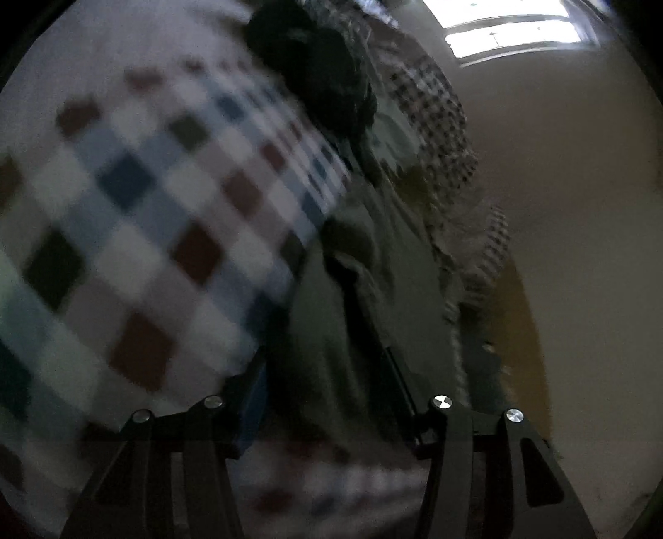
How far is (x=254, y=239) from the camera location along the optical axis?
0.143 m

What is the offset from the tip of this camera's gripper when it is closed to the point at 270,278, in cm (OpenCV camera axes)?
(-3.2, -4.0, 1.6)

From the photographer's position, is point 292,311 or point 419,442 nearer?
point 419,442

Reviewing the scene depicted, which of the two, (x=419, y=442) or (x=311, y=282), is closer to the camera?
(x=419, y=442)

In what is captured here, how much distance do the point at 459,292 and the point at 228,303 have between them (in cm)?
78.0

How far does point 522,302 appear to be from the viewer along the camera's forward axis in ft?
3.619

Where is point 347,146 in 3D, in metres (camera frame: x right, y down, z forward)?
(0.035, -0.223, 0.357)

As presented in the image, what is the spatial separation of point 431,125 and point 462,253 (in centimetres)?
49.0

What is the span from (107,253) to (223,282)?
0.197 ft

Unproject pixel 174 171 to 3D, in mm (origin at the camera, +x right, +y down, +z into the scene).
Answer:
(-79, -61, 106)

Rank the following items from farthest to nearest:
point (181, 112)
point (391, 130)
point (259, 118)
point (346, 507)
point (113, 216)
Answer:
point (391, 130)
point (259, 118)
point (346, 507)
point (181, 112)
point (113, 216)

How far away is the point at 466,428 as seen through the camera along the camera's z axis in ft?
0.204

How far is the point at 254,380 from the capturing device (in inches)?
3.59

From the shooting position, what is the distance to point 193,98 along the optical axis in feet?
0.404

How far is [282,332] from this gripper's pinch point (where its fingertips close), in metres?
0.029

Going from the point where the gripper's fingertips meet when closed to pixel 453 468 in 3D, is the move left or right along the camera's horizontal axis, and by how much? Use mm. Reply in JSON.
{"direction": "right", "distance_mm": 34}

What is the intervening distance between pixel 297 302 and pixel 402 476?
22.3cm

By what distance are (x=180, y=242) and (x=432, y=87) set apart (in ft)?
3.146

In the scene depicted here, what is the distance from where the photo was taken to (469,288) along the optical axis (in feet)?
2.887

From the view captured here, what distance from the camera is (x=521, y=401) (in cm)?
80.5

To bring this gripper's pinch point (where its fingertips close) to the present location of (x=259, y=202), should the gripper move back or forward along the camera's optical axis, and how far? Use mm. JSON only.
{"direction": "forward", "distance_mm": 23}

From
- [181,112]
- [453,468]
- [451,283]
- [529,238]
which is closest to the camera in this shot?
[453,468]

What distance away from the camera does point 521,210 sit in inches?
50.69

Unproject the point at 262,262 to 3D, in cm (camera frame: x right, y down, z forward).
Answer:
(-3.6, -1.5, 14.4)

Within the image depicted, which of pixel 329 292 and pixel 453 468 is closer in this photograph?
pixel 453 468

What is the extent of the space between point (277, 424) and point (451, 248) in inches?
36.77

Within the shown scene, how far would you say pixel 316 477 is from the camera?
132 millimetres
